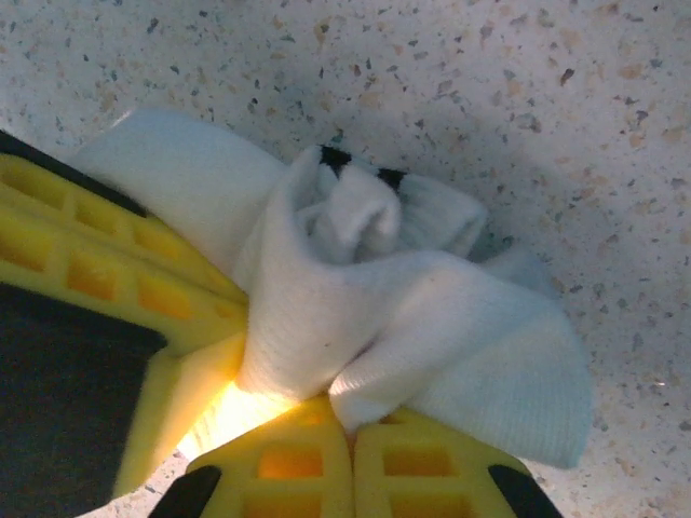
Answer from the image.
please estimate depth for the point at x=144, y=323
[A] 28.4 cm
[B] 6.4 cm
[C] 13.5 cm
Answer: [B] 6.4 cm
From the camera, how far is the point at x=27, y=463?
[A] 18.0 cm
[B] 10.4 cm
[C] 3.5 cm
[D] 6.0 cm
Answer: [D] 6.0 cm
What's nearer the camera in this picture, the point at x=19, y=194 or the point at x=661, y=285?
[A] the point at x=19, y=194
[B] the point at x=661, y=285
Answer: [A] the point at x=19, y=194
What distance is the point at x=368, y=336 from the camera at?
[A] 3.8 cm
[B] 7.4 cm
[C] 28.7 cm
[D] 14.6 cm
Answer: [B] 7.4 cm
